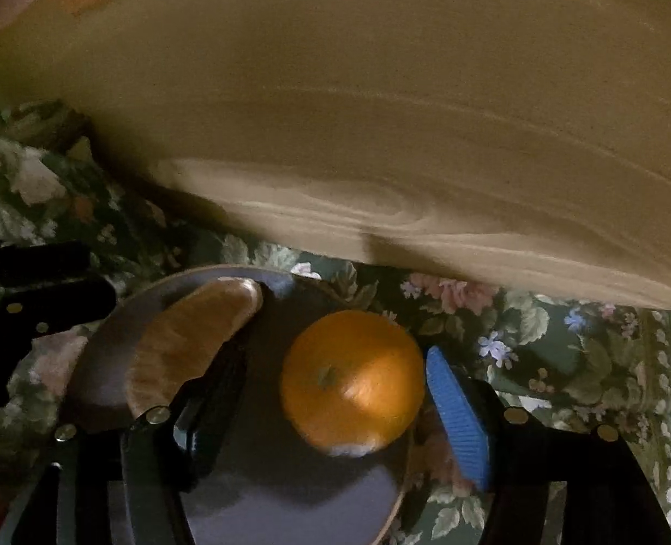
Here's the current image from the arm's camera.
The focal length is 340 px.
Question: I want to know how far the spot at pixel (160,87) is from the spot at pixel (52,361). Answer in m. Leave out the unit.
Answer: 0.204

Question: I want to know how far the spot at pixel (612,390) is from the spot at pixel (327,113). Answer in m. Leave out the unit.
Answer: 0.242

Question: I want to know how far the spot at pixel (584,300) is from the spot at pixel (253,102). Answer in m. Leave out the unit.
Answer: 0.257

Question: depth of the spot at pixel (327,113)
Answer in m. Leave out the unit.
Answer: 0.167

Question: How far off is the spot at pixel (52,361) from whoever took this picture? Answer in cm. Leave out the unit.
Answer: 17.0

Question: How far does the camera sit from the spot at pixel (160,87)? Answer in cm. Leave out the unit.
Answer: 17.5

